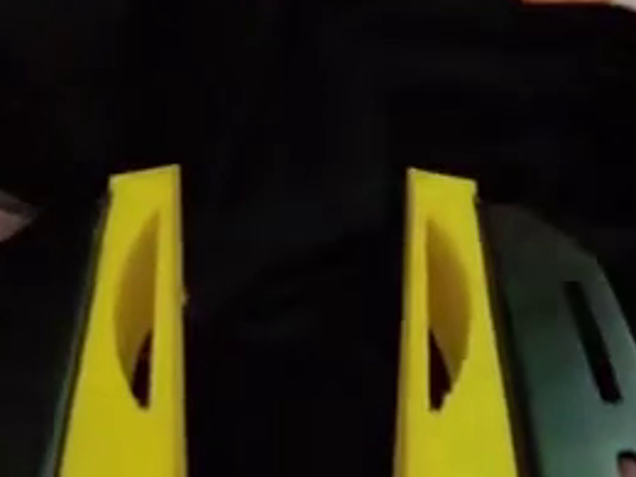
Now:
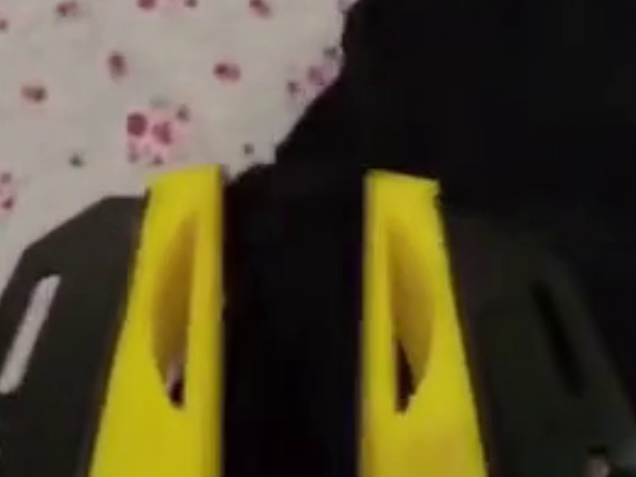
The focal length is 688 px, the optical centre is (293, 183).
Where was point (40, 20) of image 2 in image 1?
out of view
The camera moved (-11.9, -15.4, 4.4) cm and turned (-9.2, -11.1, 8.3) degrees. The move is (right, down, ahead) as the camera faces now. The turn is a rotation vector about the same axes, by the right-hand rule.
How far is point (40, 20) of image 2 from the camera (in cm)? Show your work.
Match in image 1: out of view, so can't triangulate
Depth ≈ 18.2 cm
